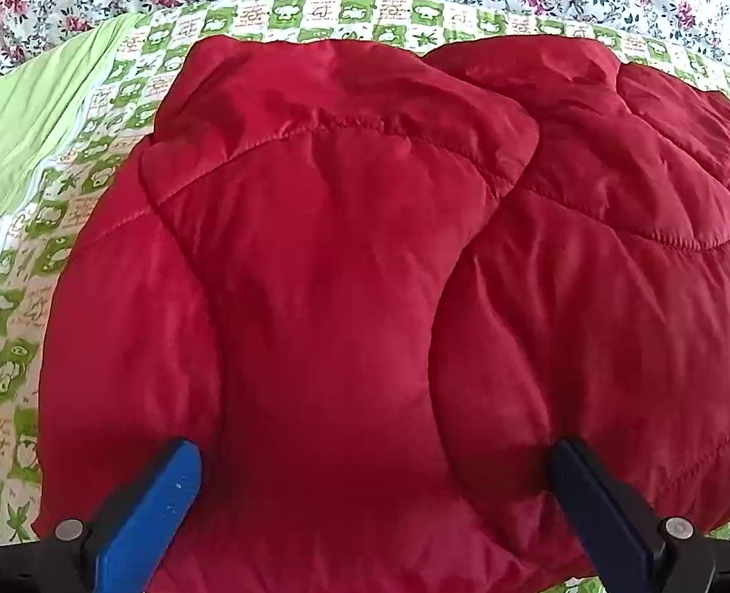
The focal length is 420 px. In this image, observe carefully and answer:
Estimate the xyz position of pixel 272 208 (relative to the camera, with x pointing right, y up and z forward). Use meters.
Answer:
(-0.031, 0.030, 0.137)

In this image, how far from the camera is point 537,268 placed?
0.12m

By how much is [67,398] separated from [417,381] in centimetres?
11.4

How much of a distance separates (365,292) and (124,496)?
8.3cm

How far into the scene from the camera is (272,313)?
0.12 m

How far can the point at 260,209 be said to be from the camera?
0.14m

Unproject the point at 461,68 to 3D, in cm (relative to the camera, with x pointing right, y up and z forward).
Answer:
(5.7, 13.7, 22.0)

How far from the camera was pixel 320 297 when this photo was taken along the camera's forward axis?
11.9cm

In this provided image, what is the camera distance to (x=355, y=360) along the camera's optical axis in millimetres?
111

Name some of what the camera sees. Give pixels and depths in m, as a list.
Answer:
- red quilted jacket (394, 282): 0.120 m

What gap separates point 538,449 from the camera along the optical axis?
9.8cm

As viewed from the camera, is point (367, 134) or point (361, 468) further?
point (367, 134)

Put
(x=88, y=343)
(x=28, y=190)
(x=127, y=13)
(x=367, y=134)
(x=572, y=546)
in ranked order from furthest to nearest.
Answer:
1. (x=127, y=13)
2. (x=28, y=190)
3. (x=367, y=134)
4. (x=88, y=343)
5. (x=572, y=546)

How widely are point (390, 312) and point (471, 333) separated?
0.02 meters

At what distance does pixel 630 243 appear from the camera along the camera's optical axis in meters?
0.12

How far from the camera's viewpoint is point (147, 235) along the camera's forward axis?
0.14 metres

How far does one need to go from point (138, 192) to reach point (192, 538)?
0.445ft

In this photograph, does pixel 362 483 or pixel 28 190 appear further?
pixel 28 190
